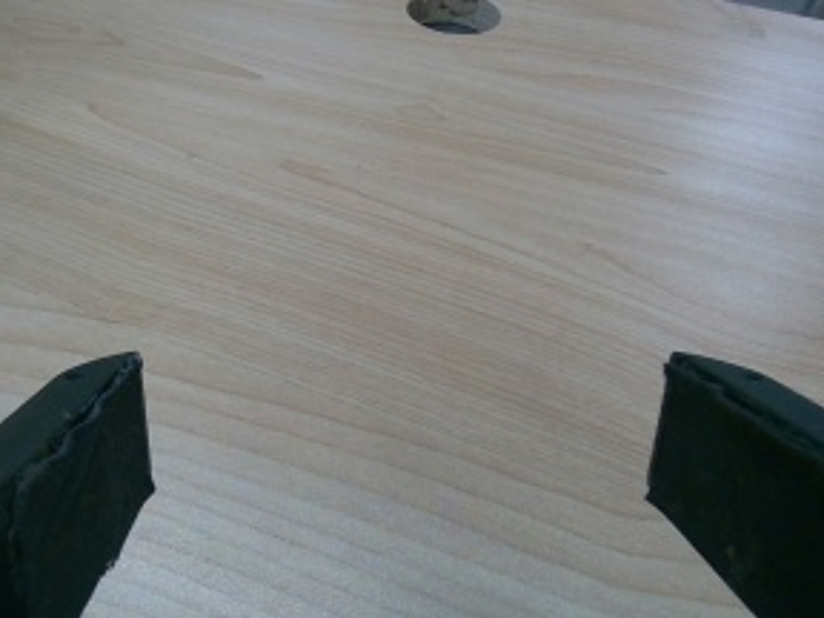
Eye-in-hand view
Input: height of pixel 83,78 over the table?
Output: 0.000 m
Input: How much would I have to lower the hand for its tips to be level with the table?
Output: 0.058 m
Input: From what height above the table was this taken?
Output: 0.151 m
